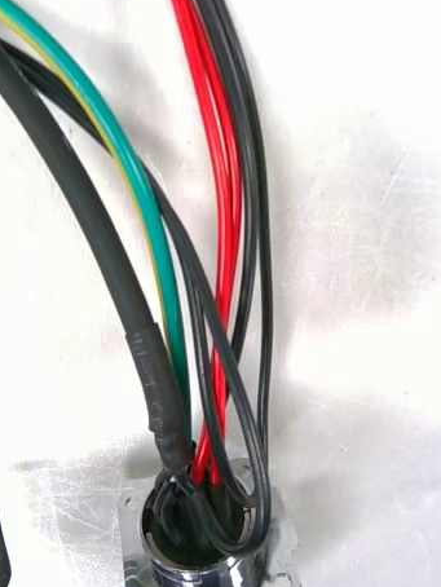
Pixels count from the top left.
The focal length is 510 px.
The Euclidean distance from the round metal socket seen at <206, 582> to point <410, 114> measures 9 centimeters.
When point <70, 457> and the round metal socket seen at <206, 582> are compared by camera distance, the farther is point <70, 457>.
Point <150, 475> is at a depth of 11 centimeters.
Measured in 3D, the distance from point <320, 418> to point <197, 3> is 9 centimeters.
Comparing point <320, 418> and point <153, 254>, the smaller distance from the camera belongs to point <153, 254>.
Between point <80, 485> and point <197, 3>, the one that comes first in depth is point <197, 3>.
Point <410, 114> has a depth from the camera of 10 centimeters.
